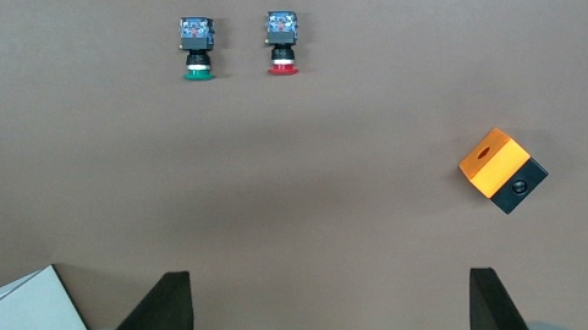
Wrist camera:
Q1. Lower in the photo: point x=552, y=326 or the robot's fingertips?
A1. Point x=552, y=326.

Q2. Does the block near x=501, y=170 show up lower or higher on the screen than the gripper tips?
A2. Higher.

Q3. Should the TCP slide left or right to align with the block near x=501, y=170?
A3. Right.

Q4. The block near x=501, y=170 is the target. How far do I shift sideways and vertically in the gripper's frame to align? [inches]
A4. 7.1 inches right and 2.5 inches down.

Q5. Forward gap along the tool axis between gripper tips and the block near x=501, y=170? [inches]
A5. Roughly 15.6 inches.

